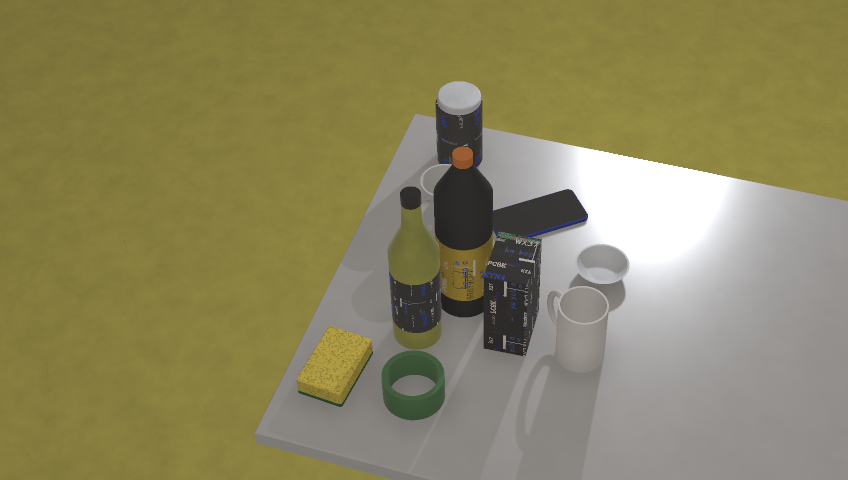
The actual distance between the box at (x=511, y=293) and pixel (x=301, y=327) is close to 1.31 m.
Of the bottle at (x=414, y=277) and pixel (x=301, y=327), the camera is farther from pixel (x=301, y=327).
The box at (x=511, y=293) and pixel (x=561, y=200) differ in depth, and the closer of them is the box at (x=511, y=293).
The camera is separated from the jar at (x=459, y=121) by 2.37 m.
